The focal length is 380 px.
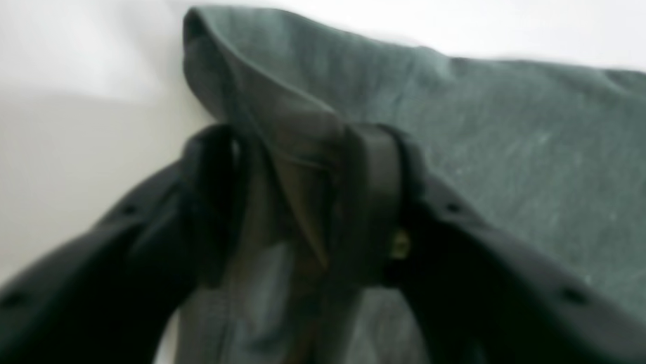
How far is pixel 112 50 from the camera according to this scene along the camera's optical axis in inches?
4.60

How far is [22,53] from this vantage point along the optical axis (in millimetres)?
111

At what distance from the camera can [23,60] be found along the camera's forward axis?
111 mm

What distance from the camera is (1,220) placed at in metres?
0.115

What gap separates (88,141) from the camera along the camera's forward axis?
0.388 ft

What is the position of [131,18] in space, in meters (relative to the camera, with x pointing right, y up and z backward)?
(-0.062, 0.052, -0.117)

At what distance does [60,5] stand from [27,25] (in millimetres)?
12

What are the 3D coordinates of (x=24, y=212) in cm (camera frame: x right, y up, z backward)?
(-9.6, -1.0, -11.6)

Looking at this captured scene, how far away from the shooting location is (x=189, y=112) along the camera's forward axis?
0.406 feet

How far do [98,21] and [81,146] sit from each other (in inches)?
1.58

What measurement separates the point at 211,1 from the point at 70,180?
0.243 ft

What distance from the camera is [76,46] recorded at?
11.4 cm

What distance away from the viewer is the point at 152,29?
0.391 ft

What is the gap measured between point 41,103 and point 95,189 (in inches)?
1.23
